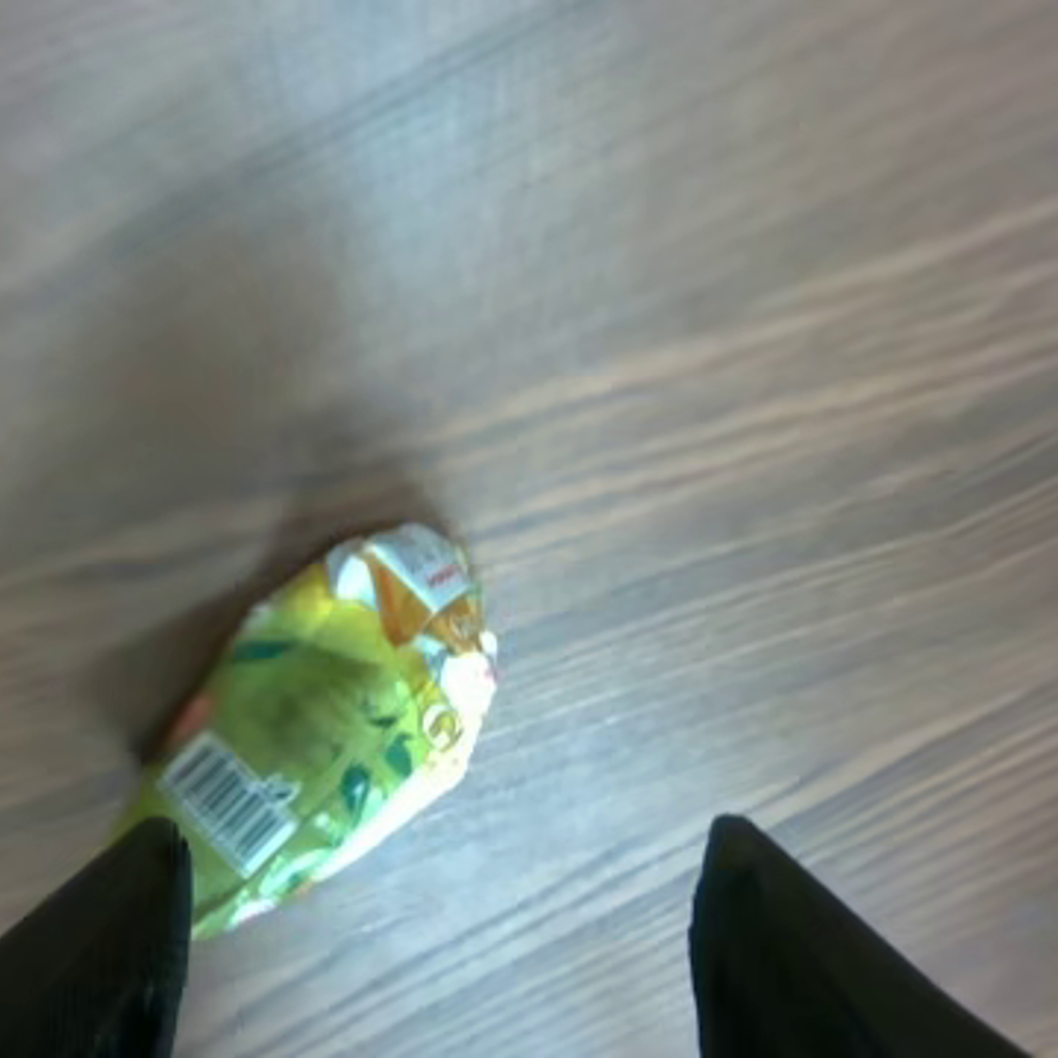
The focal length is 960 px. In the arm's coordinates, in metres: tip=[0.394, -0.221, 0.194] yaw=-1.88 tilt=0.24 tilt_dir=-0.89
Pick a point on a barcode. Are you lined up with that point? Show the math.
Barcode: pixel (210, 780)
Spot straight below the gripper: (337, 475)
Gap right in the image ≈ -0.038 m
Gap up in the image ≈ -0.077 m
Image right, in the arm's axes = (cos(yaw), sin(yaw)) = (cos(-1.88), sin(-1.88)) = (-0.304, -0.953)
Image up, in the arm's axes = (-sin(yaw), cos(yaw)) = (0.953, -0.304)
Move = gap right × image right + gap up × image up = -0.038 × (-0.304, -0.953) + (-0.077) × (0.953, -0.304) = (-0.062, 0.060) m
Goal = tip + move = (0.394, -0.221) + (-0.062, 0.060) = (0.332, -0.161) m
Distance to move = √((-0.062)² + 0.060²) = 0.086 m
Lined up (within 0.02 m)? 0.086 ≥ 0.02, so no
